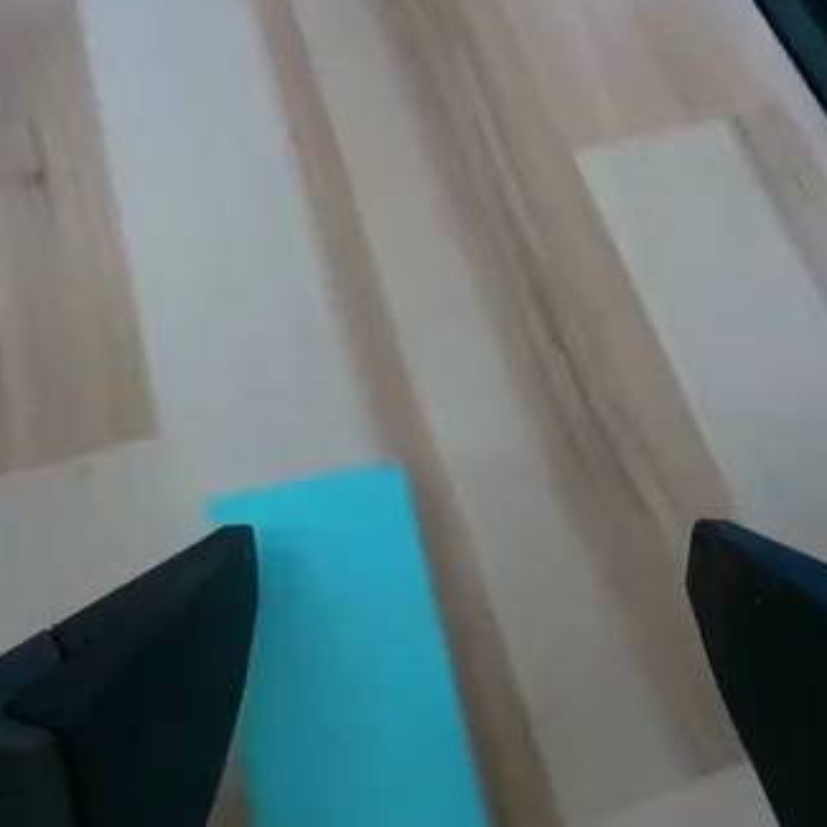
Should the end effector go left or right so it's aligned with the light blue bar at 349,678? To grasp the light blue bar at 349,678, the jaws have to slide left.
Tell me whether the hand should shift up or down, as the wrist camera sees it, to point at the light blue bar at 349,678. In image space, the end effector points at the light blue bar at 349,678 after moving down.
